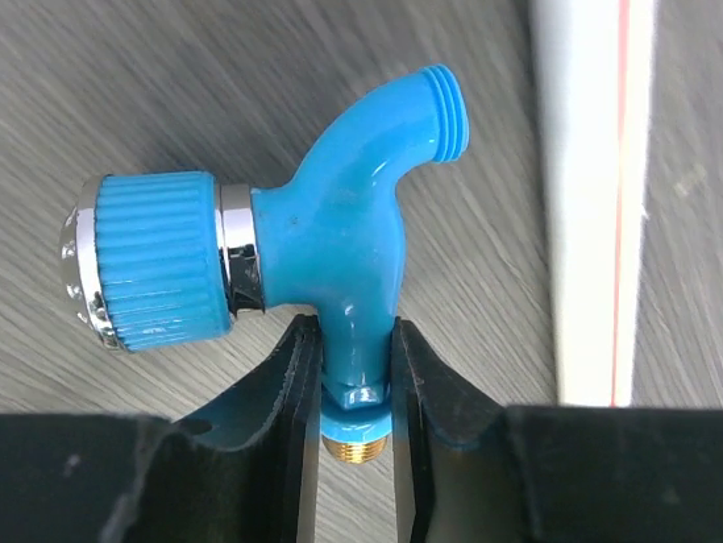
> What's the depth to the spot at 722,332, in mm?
Roughly 218 millimeters from the viewpoint.
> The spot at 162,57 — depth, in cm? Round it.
It's roughly 12 centimeters from the lens.
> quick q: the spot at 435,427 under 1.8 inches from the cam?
No.
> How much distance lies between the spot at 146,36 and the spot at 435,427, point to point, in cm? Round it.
I'd say 10 centimeters.
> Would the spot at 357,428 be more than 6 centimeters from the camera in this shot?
Yes.
